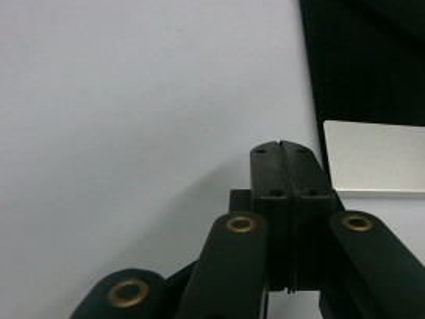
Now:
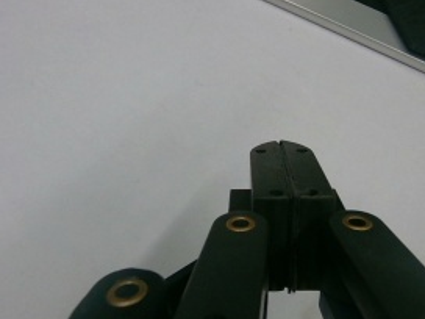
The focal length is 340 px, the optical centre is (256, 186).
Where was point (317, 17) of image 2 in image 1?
out of view
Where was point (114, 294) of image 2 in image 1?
on the gripper
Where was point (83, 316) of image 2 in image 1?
on the gripper
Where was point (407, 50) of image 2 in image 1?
out of view
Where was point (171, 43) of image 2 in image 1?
out of view
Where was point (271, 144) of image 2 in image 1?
on the gripper
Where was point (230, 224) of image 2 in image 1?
on the gripper
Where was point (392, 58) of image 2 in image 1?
out of view
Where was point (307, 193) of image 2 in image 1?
on the gripper
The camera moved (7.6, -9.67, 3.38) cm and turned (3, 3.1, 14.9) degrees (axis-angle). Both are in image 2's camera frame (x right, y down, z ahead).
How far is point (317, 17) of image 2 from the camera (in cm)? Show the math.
Match in image 1: out of view, so can't triangulate
Depth by eye ~ 21.7 cm
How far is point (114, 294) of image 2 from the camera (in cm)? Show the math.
Match in image 1: it moves with the camera, so can't triangulate
Depth by eye ~ 6.0 cm
